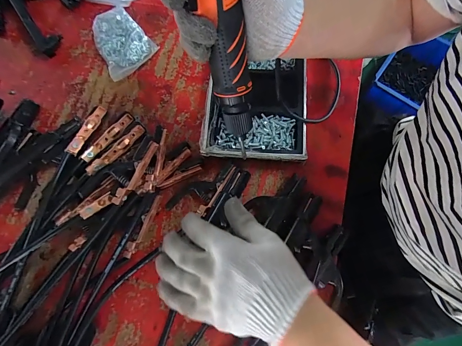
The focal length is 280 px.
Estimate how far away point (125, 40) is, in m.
0.481
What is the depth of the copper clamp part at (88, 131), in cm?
42.8
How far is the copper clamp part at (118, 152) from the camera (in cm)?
40.3
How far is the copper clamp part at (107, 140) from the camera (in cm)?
42.4
